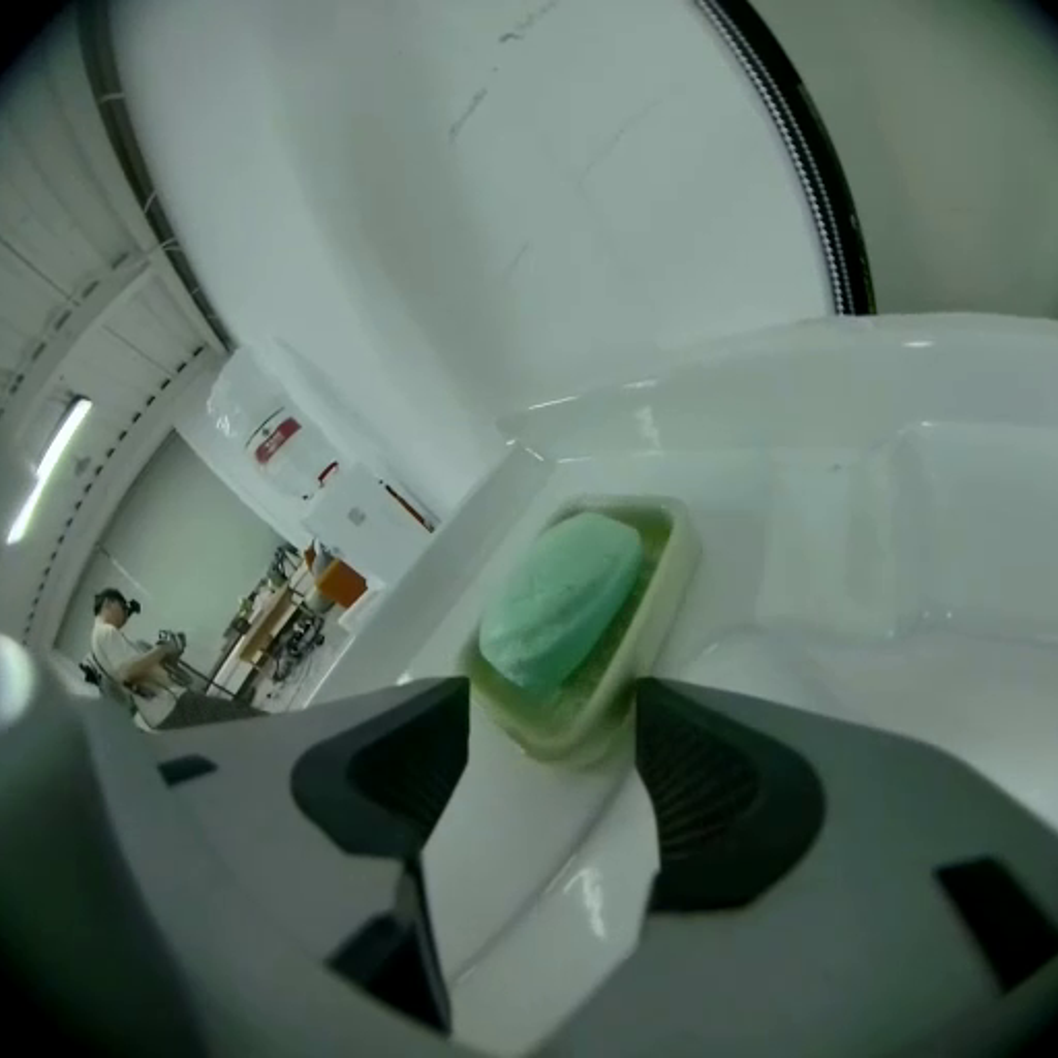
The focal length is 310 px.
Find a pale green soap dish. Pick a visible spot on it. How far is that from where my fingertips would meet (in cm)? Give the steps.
Where the fingertips would meet: at (527, 673), depth ~ 10.7 cm
Pale green soap dish: at (558, 695), depth ~ 11.8 cm
Forward = object depth - fingertip depth = 11.8 - 10.7 = 1.1 cm
Right of the fingertips ~ 1.2 cm
Down from the fingertips ~ 1.6 cm
Distance = sqrt(forward**2 + right**2 + down**2) = sqrt(1.1**2 + 1.2**2 + 1.6**2) = 2.3 cm
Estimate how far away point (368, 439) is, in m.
1.01
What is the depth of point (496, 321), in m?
0.23
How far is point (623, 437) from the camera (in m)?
0.20
